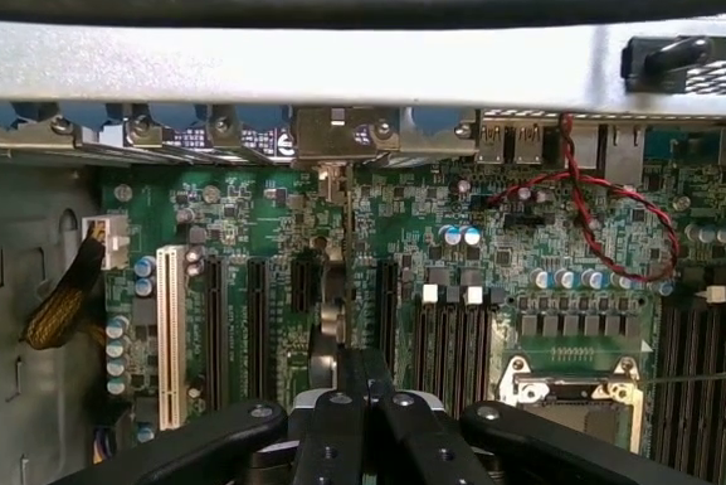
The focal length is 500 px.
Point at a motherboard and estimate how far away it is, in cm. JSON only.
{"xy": [261, 267], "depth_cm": 23.1}
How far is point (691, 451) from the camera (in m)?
0.25
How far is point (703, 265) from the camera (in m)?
0.24
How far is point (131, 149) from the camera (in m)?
0.15
